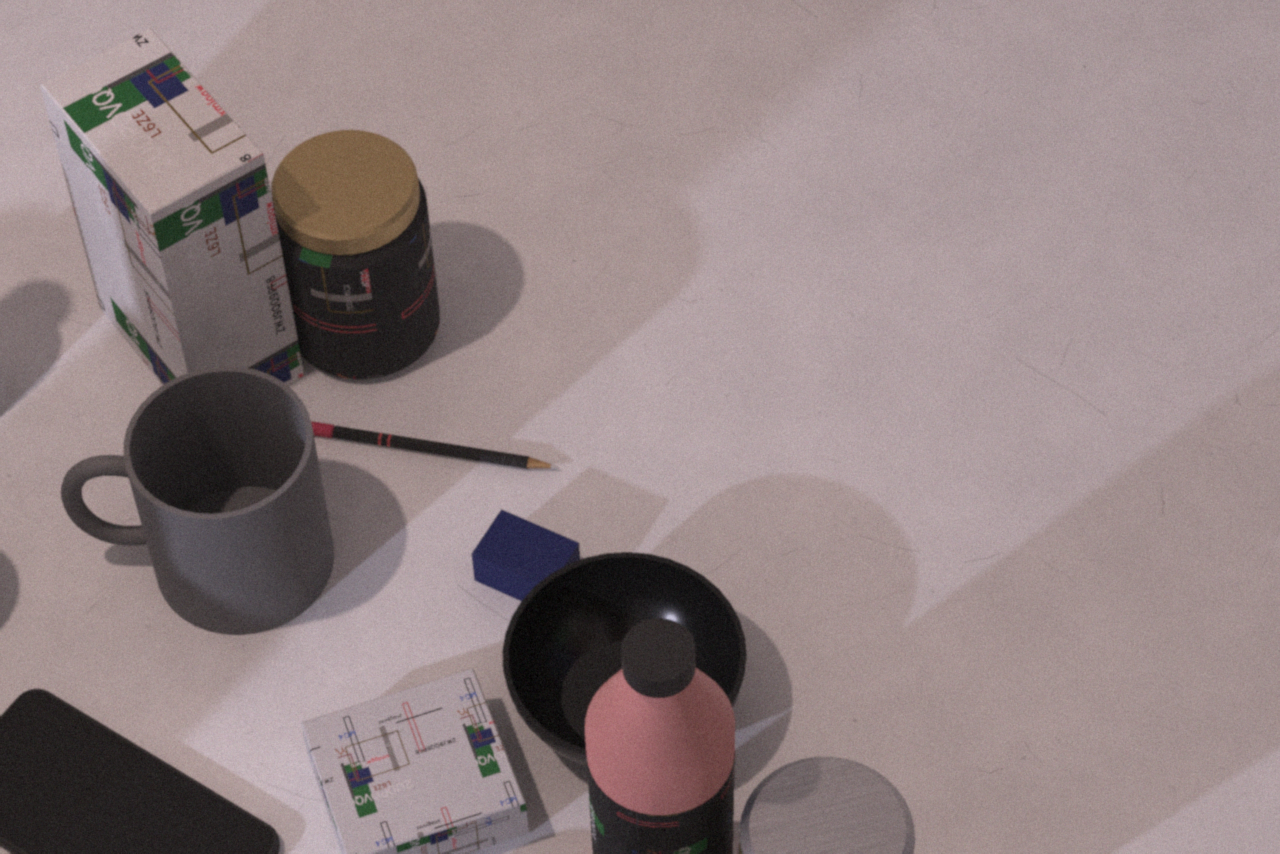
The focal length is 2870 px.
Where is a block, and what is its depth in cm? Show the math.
Pixel: (520, 555)
Endpoints: (508, 595), (538, 526)
Size in pixels = sqrt((538 - 508)^2 + (595 - 526)^2) = 75 px
True size: about 3.7 cm
Distance = focal length * true size / size in pixels = 2870 * 3.7 / 75 = 141.6 cm
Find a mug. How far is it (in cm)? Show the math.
Pixel: (221, 468)
Endpoints: (137, 411), (320, 594)
Size in pixels = sqrt((320 - 137)^2 + (594 - 411)^2) = 259 px
True size: about 12.9 cm
Distance = focal length * true size / size in pixels = 2870 * 12.9 / 259 = 142.9 cm
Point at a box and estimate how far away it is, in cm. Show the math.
Pixel: (417, 772)
Endpoints: (325, 806), (504, 749)
Size in pixels = sqrt((504 - 325)^2 + (806 - 749)^2) = 188 px
True size: about 8.6 cm
Distance = focal length * true size / size in pixels = 2870 * 8.6 / 188 = 131.3 cm
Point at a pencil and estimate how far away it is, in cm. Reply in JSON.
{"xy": [428, 446], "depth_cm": 145.7}
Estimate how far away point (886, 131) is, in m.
1.587
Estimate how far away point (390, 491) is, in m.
1.449
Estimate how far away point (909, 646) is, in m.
1.389
